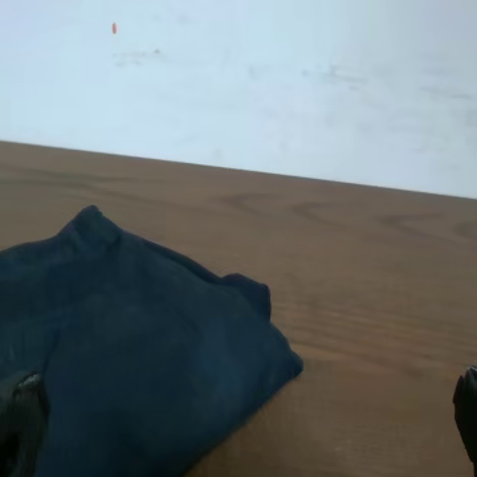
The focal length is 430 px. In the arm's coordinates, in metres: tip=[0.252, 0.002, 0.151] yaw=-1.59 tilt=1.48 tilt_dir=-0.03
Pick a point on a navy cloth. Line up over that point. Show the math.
Navy cloth: at (86, 306)
Going straight down, the gripper lands: below the image
Offset right in the image ≈ -0.102 m
Offset up in the image ≈ 0.175 m
Image right, in the arm's axes = (cos(yaw), sin(yaw)) = (cos(-1.59), sin(-1.59)) = (-0.019, -1.000)
Image up, in the arm's axes = (-sin(yaw), cos(yaw)) = (1.000, -0.019)
Move = offset right × image right + offset up × image up = -0.102 × (-0.019, -1.000) + 0.175 × (1.000, -0.019) = (0.177, 0.099) m
Goal = tip + move = (0.252, 0.002) + (0.177, 0.099) = (0.429, 0.101) m
Length of the move = √(0.177² + 0.099²) = 0.203 m
Lined up already (within 0.02 m)? 0.203 ≥ 0.02, so no
